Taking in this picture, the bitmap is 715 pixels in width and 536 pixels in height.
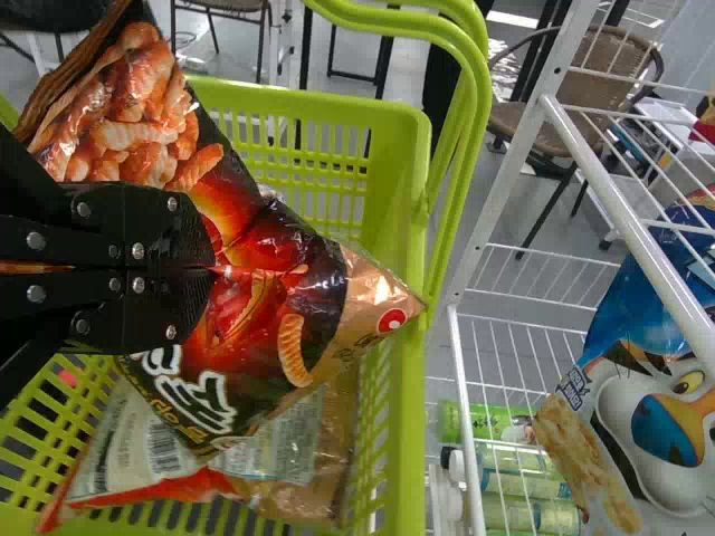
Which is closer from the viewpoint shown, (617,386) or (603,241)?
(617,386)

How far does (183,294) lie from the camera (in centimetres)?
15.2

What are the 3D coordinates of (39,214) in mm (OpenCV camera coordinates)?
(-76, -12, 102)

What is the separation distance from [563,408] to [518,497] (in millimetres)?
275

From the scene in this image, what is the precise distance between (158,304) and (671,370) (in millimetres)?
380

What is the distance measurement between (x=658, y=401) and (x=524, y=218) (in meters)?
1.78

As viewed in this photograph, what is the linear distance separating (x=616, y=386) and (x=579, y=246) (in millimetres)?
1746

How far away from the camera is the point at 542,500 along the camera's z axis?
24.27 inches

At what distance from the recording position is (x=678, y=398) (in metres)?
0.33

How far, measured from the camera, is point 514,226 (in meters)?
1.97

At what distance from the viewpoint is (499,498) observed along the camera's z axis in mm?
611

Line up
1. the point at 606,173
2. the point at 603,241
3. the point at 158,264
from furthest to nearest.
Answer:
the point at 603,241 > the point at 606,173 > the point at 158,264

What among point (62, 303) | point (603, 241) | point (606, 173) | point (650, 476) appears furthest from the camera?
point (603, 241)

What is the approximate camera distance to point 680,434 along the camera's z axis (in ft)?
1.07

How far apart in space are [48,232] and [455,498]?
681 mm

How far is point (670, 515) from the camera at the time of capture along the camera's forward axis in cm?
32.1

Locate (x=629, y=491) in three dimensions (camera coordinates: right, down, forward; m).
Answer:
(0.214, 0.182, 0.349)

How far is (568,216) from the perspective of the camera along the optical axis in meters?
2.10

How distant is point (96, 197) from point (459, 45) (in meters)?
0.13

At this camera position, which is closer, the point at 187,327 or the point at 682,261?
the point at 187,327

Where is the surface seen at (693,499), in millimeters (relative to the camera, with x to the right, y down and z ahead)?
(234, 167, 310)

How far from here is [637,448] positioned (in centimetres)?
34.9

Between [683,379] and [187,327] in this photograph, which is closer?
[187,327]
